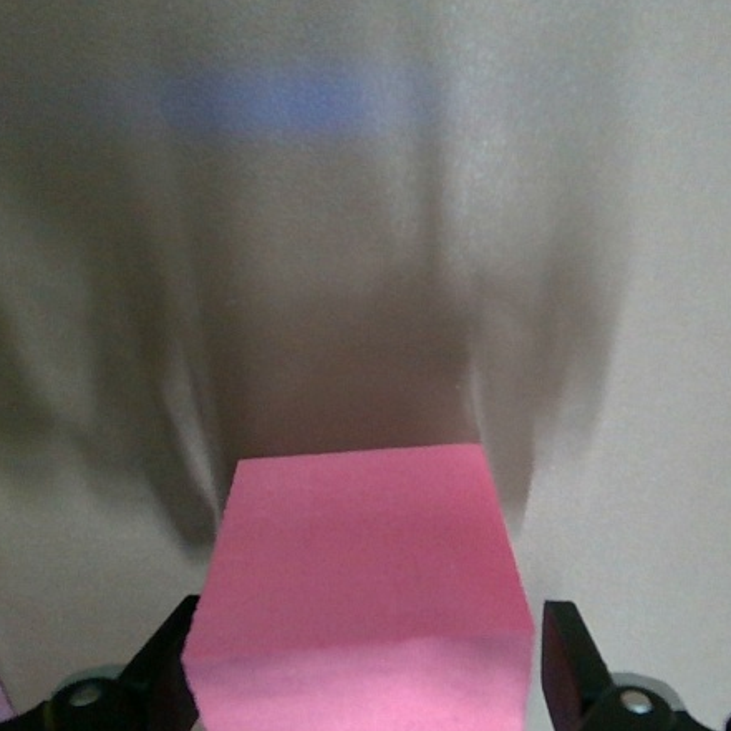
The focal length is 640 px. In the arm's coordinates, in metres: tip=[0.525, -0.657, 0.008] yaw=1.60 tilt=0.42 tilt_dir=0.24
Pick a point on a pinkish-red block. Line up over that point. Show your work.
Pinkish-red block: at (358, 647)
Where the gripper would land: (378, 593)
Offset right in the image ≈ -0.004 m
Offset up in the image ≈ 0.046 m (measured parallel to the ground, though from here the point appears below the landing spot)
Image right, in the arm's axes = (cos(yaw), sin(yaw)) = (cos(1.60), sin(1.60)) = (-0.029, 1.000)
Image up, in the arm's axes = (-sin(yaw), cos(yaw)) = (-1.000, -0.029)
Move = offset right × image right + offset up × image up = -0.004 × (-0.029, 1.000) + 0.046 × (-1.000, -0.029) = (-0.046, -0.005) m
Target = tip + move = (0.525, -0.657) + (-0.046, -0.005) = (0.479, -0.662) m
Distance to move = √((-0.046)² + (-0.005)²) = 0.046 m
Lined up before moving (within 0.02 m)? 0.046 ≥ 0.02, so no
